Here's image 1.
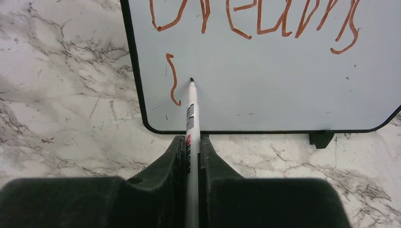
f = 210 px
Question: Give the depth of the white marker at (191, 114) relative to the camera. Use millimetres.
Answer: Around 156 mm.

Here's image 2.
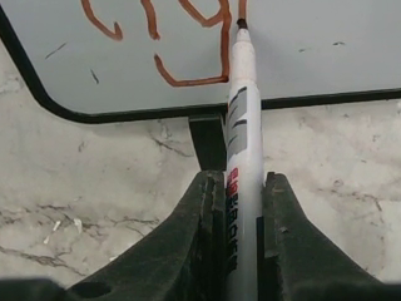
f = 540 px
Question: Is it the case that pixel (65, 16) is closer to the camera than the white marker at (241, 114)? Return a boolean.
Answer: False

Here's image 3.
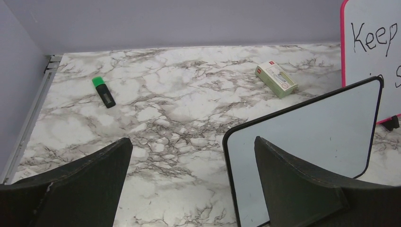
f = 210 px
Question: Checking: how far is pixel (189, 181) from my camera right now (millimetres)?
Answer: Around 420 mm.

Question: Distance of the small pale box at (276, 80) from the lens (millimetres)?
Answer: Around 548 mm.

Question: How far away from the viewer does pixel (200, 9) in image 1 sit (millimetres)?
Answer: Around 152 mm.

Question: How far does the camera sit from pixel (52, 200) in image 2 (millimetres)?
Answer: Around 258 mm.

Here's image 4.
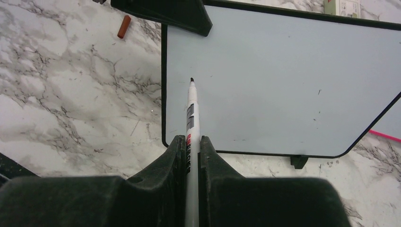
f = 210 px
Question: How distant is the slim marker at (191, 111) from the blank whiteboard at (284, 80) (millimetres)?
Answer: Around 134 mm.

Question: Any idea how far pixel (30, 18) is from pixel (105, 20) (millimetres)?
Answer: Around 127 mm.

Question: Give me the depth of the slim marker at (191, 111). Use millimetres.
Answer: Around 161 mm.

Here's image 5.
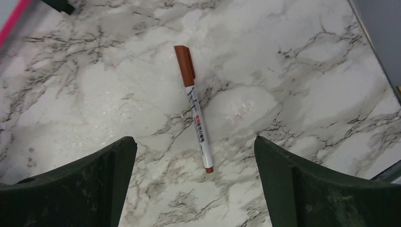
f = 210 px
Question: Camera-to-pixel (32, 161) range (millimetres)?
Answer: Around 225 mm.

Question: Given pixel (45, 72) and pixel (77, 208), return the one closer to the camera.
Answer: Pixel (77, 208).

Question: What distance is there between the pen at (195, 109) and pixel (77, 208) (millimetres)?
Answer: Around 150 mm.

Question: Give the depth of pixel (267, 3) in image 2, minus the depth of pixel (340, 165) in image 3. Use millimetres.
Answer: -195 mm.

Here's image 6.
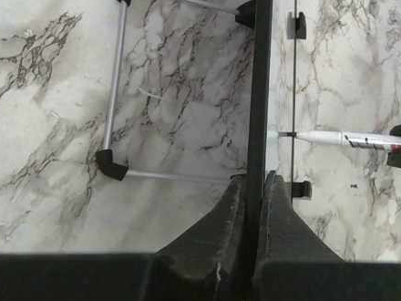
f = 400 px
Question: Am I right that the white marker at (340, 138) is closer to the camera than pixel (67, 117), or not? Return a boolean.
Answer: True

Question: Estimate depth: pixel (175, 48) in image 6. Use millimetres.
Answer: Around 332 mm.

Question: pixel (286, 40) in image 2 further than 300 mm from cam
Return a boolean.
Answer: False

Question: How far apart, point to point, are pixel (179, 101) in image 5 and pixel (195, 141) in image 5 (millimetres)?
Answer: Around 49 mm.

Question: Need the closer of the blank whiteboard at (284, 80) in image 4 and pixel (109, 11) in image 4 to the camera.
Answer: The blank whiteboard at (284, 80) in image 4.

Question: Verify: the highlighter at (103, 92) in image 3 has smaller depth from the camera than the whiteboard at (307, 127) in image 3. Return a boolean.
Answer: False

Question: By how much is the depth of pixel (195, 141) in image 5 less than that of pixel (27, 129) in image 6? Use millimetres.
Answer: 46 mm.

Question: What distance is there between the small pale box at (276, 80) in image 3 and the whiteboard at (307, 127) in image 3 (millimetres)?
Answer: Around 262 mm.

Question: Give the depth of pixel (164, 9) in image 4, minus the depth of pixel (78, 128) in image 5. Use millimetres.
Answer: -45 mm.

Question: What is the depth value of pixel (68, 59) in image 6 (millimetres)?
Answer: Around 298 mm.

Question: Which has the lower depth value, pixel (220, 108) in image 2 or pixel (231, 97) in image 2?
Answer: Pixel (231, 97) in image 2.

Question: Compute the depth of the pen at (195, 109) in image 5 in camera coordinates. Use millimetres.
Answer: Around 216 mm.

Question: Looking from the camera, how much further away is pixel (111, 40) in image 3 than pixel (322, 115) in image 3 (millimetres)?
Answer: Around 307 mm.

